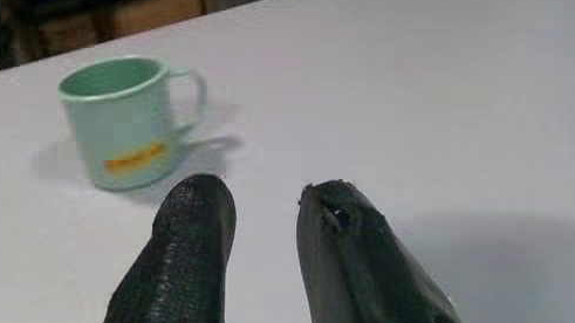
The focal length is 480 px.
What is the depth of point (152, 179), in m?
0.36
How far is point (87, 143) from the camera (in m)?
0.34
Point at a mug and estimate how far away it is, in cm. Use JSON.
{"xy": [115, 101], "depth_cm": 31.6}
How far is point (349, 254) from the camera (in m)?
0.07
